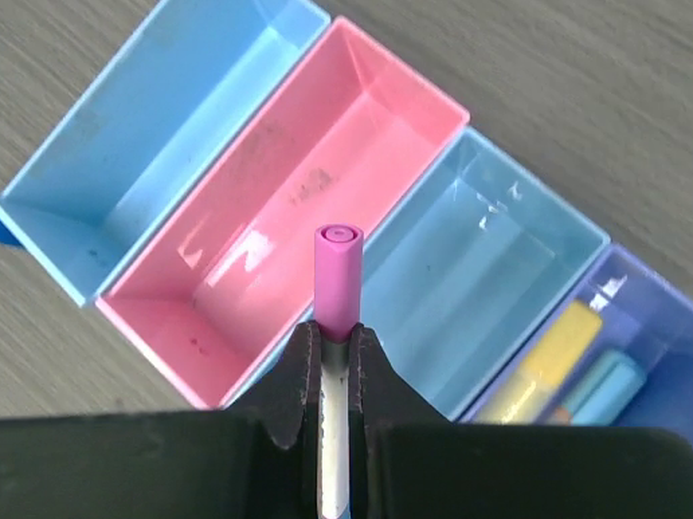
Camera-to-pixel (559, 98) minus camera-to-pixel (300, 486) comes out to 0.204 m.
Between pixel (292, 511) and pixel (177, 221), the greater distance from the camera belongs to pixel (177, 221).
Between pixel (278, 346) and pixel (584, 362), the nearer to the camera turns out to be pixel (278, 346).
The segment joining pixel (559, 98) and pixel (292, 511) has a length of 0.274 m.
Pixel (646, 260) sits 0.267 m from the camera.
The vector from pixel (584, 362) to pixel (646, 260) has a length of 0.062 m.
